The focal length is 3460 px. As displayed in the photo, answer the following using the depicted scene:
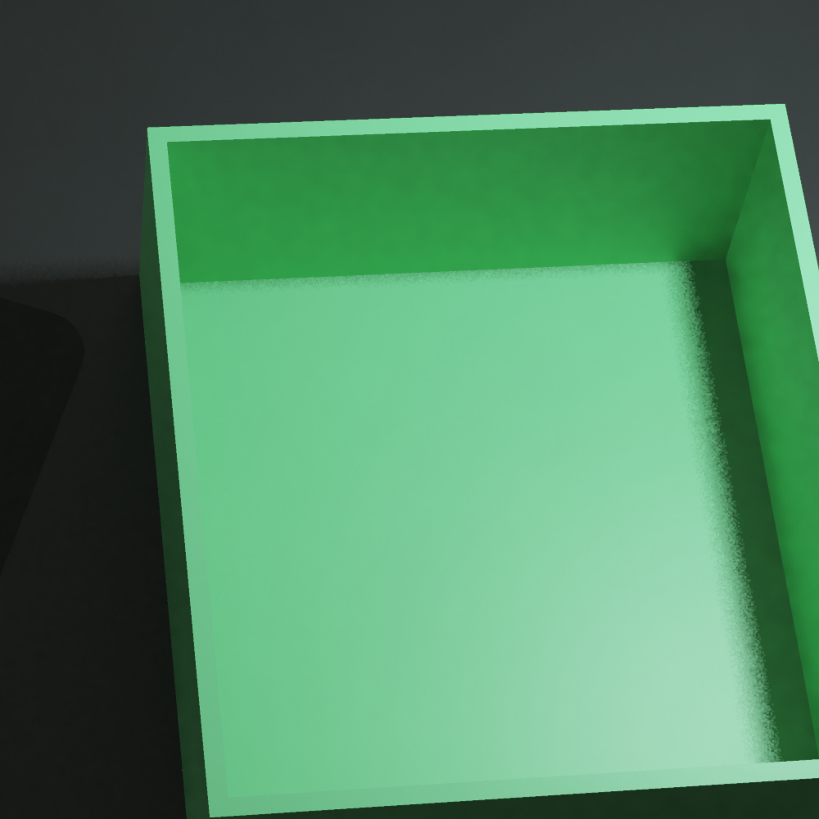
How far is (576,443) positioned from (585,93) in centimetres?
14.9

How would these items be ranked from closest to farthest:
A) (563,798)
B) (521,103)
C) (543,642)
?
1. (563,798)
2. (543,642)
3. (521,103)

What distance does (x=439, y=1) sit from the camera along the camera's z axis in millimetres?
1276

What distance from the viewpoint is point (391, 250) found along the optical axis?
1.196 meters

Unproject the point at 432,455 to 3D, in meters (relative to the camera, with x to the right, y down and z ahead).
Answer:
(0.008, 0.016, 1.174)

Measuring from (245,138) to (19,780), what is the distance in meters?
0.220

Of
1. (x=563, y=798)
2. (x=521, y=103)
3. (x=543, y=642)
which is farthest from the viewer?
(x=521, y=103)

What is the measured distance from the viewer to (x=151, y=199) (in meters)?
1.121

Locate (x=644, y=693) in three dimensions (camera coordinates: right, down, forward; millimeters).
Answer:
(77, 93, 1136)

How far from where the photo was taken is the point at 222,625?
113.4cm

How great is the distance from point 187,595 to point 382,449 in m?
0.142

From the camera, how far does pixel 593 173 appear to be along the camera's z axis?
1169 millimetres

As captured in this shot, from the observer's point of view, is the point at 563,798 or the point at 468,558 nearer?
the point at 563,798

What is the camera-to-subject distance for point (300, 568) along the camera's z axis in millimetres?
1147

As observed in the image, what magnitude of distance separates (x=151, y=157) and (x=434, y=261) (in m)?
0.129

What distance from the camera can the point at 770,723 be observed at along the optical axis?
1.135 meters

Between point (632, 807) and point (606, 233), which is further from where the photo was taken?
point (606, 233)

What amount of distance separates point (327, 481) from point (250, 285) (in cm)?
8.2

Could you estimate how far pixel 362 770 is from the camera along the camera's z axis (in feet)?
3.649

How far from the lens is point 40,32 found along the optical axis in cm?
125.2

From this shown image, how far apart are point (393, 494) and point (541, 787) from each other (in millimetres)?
172

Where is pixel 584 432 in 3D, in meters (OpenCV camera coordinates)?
(0.060, 0.008, 1.184)
